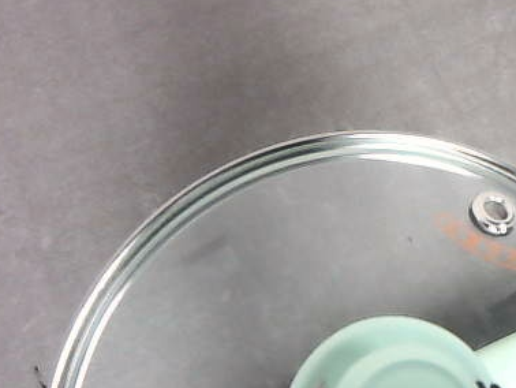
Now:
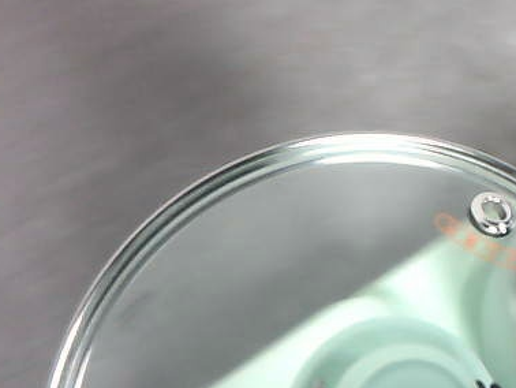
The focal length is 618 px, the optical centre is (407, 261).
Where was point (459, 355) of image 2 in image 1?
moved
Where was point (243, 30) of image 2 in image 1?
[473, 40]
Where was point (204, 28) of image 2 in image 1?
[438, 32]
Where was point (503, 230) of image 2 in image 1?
moved
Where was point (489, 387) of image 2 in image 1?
on the gripper
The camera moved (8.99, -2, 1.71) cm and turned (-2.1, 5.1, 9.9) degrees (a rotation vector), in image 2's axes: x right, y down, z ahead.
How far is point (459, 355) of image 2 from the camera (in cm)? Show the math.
Match in image 1: it moved, so can't triangulate
Depth ≈ 11.6 cm
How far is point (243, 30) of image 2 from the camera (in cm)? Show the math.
Match in image 1: (473, 40)
Lens distortion: small
Without the rotation = (473, 40) rotated by (2.1, -5.1, -9.9) degrees = (377, 11)
Parallax in x = 377 − 243 = 134 px
Pixels from centre = 377 − 407 = -30 px
Depth = (focal length × move right − pixels from centre × move ahead) ÷ parallax = (618 × 8.99 − (-30) × 1.71) ÷ 134 = (5555.82 − (-51.3)) ÷ 134 = 5607.12 ÷ 134 = 41.8 cm
